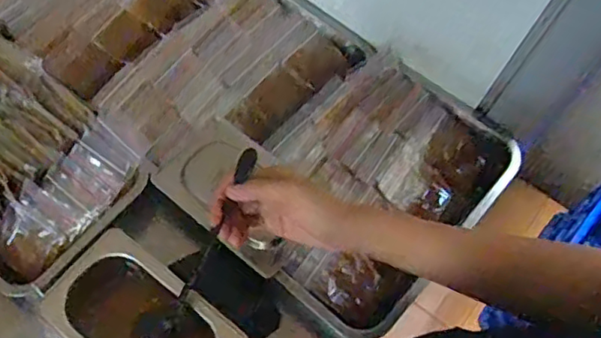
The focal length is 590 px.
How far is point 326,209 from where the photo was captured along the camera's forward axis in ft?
1.69

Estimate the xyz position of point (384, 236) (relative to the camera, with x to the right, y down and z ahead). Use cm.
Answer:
(7.2, 5.8, 51.6)

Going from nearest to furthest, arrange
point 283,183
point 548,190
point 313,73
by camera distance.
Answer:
point 283,183 < point 313,73 < point 548,190

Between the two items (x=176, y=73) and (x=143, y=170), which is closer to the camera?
(x=143, y=170)

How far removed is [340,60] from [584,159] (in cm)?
80.9

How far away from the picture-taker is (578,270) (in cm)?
49.2

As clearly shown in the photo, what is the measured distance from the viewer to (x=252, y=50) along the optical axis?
2.446 ft

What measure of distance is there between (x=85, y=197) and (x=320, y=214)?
10.85 inches

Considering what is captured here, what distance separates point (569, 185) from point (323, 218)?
105.4cm

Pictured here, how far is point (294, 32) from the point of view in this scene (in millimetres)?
763

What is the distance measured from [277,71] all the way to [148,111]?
0.17 m

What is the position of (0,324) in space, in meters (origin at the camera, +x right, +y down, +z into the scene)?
(-0.327, 0.169, 0.609)

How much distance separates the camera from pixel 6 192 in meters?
0.61

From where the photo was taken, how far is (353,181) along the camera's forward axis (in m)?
0.68

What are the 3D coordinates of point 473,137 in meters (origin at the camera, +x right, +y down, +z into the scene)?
(0.202, -0.037, 0.714)

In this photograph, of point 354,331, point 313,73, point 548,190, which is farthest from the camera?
point 548,190

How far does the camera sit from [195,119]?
2.267ft

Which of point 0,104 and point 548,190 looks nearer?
point 0,104

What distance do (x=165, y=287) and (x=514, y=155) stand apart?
0.42 metres

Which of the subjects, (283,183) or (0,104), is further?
(0,104)

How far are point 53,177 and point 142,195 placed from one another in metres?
0.10

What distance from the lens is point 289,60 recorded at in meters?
0.75

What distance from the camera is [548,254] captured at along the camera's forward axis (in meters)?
0.50
